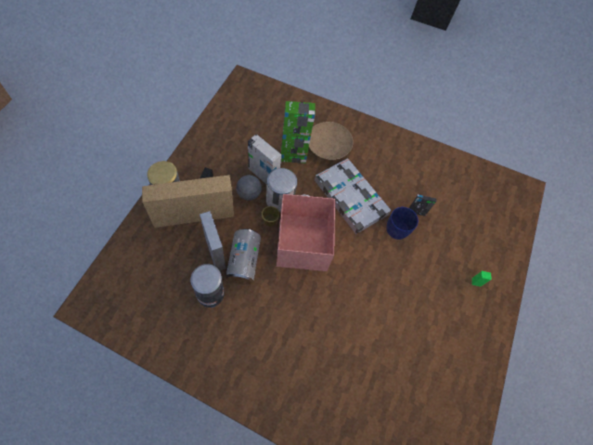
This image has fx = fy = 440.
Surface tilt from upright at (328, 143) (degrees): 90
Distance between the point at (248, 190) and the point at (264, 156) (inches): 3.9
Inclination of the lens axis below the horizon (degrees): 64
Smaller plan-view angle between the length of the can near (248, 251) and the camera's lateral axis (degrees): 83
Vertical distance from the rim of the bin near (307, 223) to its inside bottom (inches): 4.3
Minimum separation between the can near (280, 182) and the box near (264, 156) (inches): 0.3
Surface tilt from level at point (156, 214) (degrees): 90
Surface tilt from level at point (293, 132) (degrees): 90
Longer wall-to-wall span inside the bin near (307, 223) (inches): 5.6
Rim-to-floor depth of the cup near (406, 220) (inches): 2.4
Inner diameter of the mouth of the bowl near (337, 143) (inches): 5.0
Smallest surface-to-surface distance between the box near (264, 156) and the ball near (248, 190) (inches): 0.9
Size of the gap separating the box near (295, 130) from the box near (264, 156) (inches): 2.0
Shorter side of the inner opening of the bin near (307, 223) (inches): 4.8
